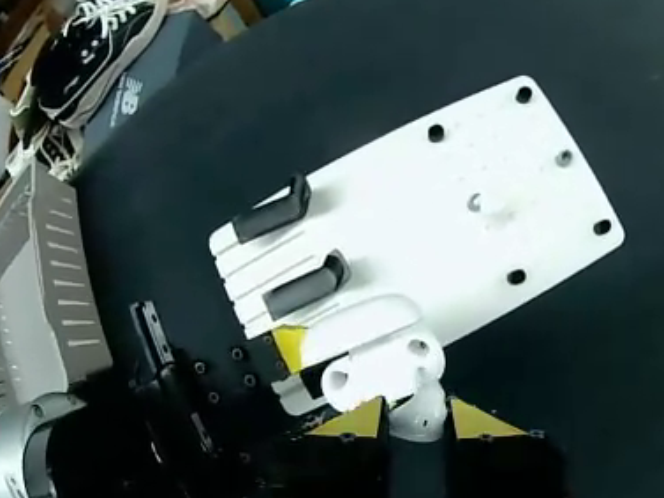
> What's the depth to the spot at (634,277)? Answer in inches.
8.6 inches
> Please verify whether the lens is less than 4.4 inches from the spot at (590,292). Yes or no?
No
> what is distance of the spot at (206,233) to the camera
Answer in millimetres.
312 millimetres
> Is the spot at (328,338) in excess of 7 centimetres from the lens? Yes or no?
Yes
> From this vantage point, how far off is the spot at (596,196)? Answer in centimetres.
22.8 centimetres
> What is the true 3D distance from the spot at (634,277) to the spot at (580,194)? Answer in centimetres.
8.3 centimetres
